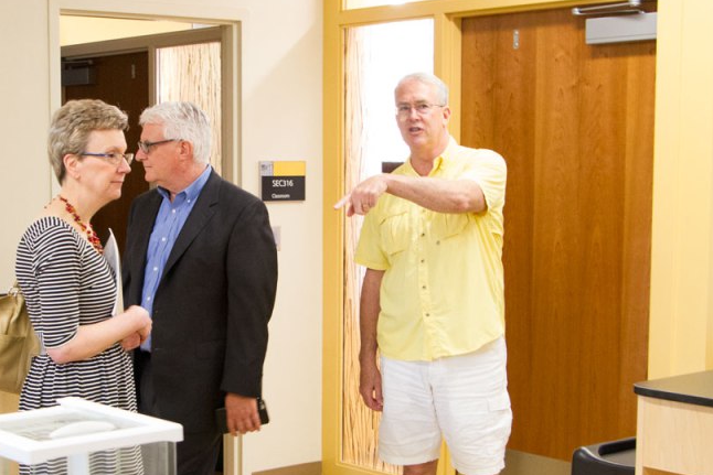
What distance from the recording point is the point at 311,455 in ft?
18.6

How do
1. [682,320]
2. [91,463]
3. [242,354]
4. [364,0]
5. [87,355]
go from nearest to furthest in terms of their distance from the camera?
[91,463] < [87,355] < [242,354] < [682,320] < [364,0]

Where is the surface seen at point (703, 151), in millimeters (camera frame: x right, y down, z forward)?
(1129, -278, 4271)

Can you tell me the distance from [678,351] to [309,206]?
1.87 meters

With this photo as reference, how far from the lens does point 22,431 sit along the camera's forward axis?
164cm

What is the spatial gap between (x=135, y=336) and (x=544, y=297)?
2335 mm

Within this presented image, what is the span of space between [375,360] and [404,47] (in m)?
1.75

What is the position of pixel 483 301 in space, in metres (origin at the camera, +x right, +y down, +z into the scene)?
(0.38, 0.19, 3.82)

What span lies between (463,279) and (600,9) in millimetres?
1356

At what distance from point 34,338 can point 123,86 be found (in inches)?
109

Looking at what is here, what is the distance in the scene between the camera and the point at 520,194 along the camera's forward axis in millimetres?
4968

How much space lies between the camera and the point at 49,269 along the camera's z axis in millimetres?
2795

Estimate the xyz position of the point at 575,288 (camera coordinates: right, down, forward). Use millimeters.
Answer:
(814, 192, 4806)

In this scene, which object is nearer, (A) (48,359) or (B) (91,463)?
(B) (91,463)

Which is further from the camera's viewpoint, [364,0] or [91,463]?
[364,0]

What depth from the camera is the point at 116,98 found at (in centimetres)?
607

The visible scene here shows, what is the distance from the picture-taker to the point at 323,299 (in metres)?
5.64

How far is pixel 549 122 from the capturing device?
4.87 metres

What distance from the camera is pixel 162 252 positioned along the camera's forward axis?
11.8 feet

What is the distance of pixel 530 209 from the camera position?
4.94 m

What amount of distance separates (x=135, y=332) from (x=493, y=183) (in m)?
1.40

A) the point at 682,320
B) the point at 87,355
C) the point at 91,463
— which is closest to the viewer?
the point at 91,463
